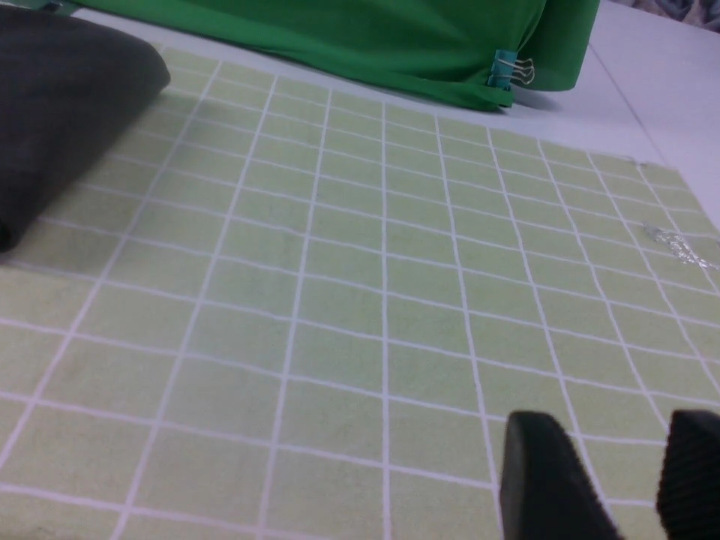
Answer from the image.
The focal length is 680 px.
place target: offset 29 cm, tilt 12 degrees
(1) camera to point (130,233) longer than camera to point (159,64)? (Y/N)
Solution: N
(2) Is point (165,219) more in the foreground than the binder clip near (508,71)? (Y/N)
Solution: Y
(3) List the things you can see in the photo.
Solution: There is a tiled surface with a grid of pale lines, a green cloth with a clip on it, a dark object at the left, and dark gripper fingers at the lower right.
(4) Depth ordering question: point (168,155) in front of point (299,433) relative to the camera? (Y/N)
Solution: N
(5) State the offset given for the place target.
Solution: The offset given for the place target is 29 cm.
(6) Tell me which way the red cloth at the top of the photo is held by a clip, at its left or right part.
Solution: The cloth is green; right part.
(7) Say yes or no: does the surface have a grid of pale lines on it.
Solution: Yes, it does.
